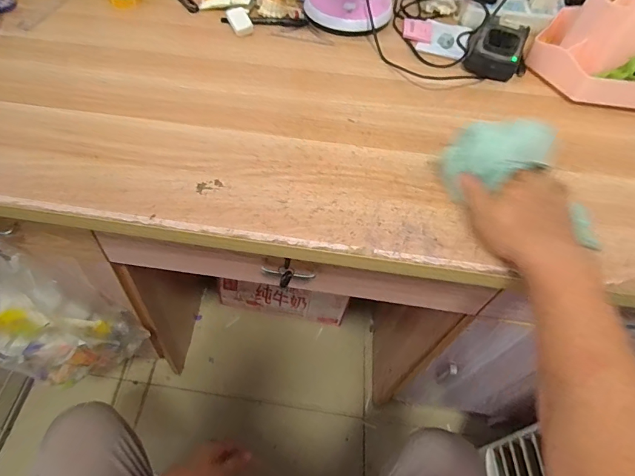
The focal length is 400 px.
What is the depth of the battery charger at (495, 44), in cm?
58.6
